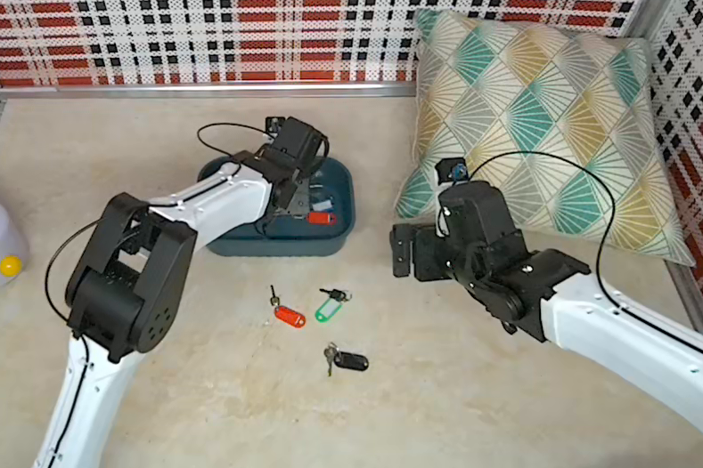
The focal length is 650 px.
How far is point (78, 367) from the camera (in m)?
0.618
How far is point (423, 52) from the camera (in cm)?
113.5
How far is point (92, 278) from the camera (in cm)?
61.3
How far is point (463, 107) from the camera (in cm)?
100.4
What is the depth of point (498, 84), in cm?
101.7
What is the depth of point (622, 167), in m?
0.949
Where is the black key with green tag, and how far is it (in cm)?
(329, 308), 95.7 cm
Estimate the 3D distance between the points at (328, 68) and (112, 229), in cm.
74.8
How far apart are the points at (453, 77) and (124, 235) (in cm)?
64.3
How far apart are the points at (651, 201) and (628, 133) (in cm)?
10.9
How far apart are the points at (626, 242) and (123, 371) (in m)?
0.735
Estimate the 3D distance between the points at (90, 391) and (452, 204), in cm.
40.4
